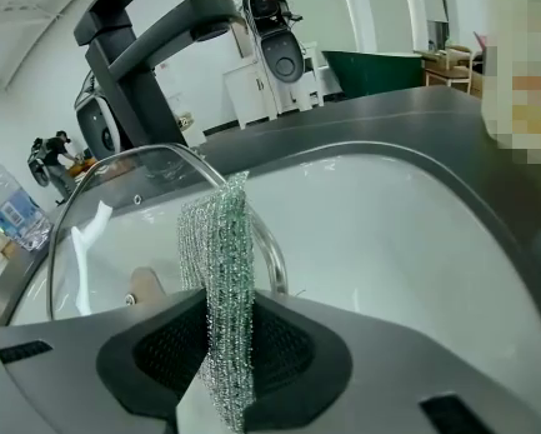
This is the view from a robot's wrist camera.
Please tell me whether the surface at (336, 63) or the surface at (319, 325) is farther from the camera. The surface at (336, 63)
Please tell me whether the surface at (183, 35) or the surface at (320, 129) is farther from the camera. The surface at (320, 129)
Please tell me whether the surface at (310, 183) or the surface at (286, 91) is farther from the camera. The surface at (286, 91)
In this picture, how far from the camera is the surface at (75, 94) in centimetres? Approx. 146.3 centimetres
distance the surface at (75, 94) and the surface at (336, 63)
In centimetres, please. Approx. 353.8 centimetres
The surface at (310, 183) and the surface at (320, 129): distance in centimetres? Approx. 6.4 centimetres
